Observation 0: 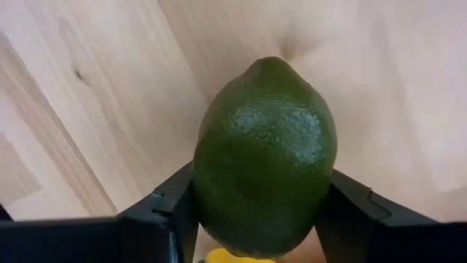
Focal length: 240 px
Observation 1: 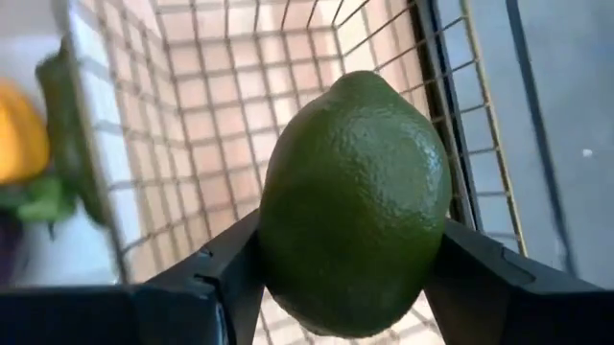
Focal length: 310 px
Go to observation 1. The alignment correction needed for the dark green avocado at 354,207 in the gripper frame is 0 inches to the right and 1 inch up.
